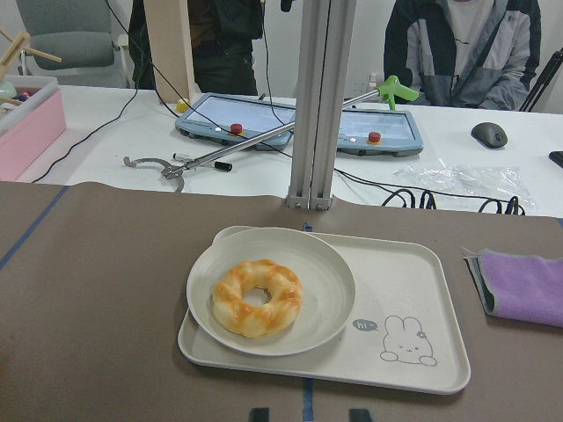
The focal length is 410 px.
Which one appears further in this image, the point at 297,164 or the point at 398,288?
the point at 297,164

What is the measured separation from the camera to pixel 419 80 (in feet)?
4.44

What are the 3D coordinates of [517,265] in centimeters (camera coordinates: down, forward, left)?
(7.0, 55.0, -31.7)

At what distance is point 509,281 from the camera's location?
52.4cm

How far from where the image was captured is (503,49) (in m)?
1.28

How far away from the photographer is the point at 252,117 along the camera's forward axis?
108.8 centimetres

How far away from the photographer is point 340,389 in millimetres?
409

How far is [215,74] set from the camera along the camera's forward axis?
54.93 inches

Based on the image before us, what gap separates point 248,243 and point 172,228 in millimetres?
126

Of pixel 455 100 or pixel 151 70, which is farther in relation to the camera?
pixel 151 70

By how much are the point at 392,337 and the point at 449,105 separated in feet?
3.71

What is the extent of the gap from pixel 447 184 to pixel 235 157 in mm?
487

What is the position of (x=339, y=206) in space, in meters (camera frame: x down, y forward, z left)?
(-0.012, 0.657, -0.093)

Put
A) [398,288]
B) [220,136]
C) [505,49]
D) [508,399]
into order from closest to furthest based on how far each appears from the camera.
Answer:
[508,399] → [398,288] → [220,136] → [505,49]

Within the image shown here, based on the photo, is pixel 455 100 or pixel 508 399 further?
pixel 455 100

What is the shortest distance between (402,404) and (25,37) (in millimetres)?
993

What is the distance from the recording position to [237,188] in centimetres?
87.0

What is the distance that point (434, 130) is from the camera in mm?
1131

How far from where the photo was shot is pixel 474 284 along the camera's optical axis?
21.00 inches

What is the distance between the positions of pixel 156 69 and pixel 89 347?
918 millimetres

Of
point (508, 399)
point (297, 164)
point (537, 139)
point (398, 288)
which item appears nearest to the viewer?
point (508, 399)

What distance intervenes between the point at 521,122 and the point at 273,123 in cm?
74.1

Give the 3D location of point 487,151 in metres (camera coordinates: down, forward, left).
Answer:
(-0.158, 1.045, -0.526)
